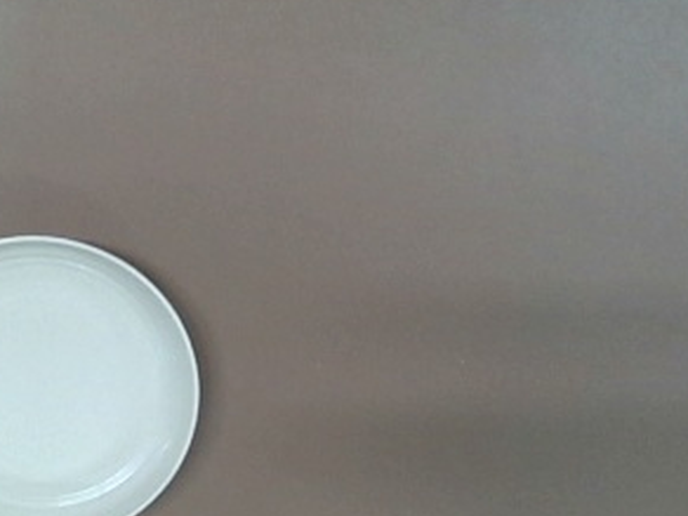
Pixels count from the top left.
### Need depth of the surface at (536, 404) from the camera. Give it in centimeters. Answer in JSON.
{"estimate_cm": 62.1}

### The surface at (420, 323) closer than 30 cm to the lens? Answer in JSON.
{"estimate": false}

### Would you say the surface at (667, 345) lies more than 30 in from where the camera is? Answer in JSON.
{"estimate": false}

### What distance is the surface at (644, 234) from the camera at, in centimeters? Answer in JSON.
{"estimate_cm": 61.5}

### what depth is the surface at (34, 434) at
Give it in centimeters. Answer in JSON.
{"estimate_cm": 55.6}

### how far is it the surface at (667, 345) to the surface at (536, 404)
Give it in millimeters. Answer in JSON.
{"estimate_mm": 94}

